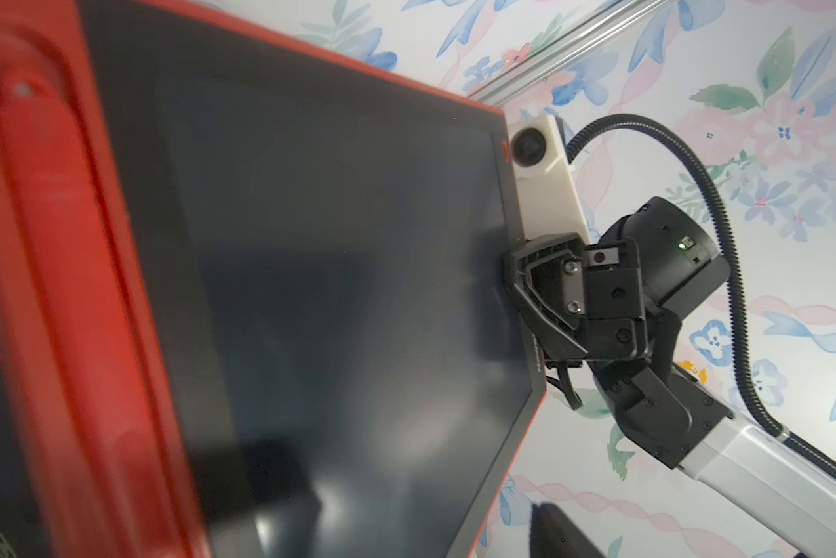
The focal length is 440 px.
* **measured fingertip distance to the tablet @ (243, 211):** 3 inches.
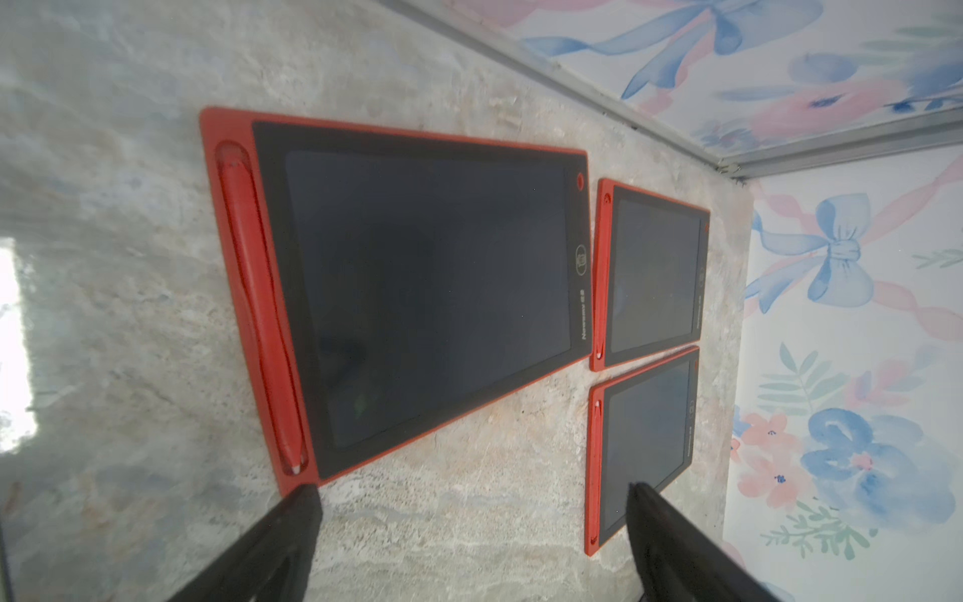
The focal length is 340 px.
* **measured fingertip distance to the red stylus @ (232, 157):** 5 inches.
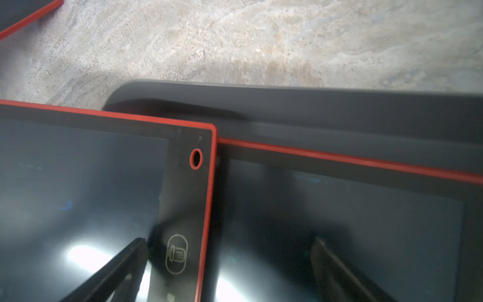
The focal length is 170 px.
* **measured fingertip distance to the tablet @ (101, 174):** 3 inches.
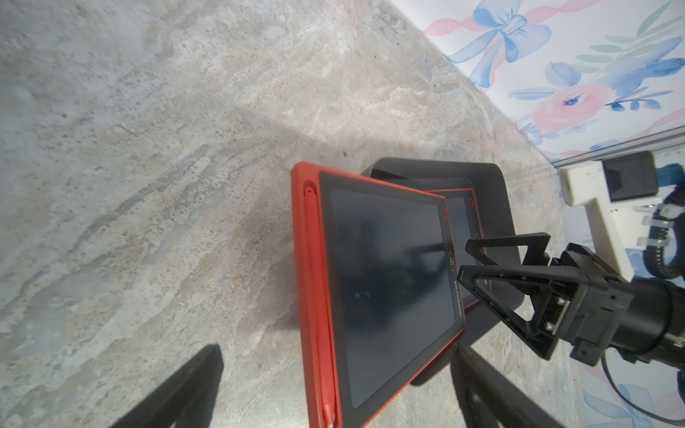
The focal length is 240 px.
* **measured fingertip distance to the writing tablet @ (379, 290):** 2 inches.
